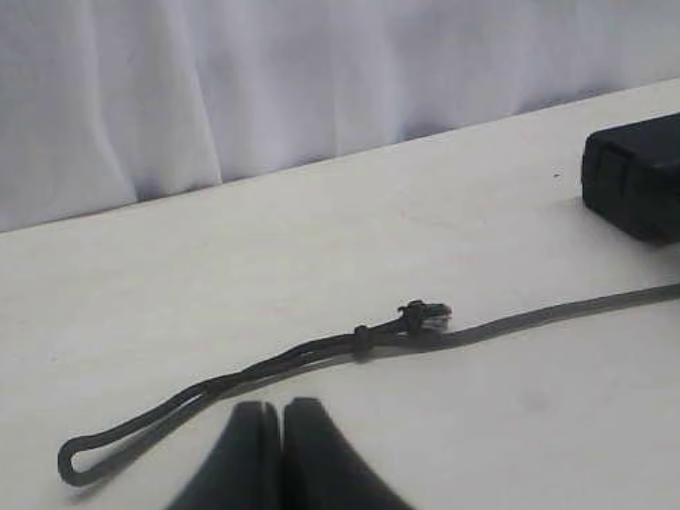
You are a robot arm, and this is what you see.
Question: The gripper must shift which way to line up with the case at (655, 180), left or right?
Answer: That's right.

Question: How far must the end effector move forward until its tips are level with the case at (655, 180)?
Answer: About 0.342 meters, forward only.

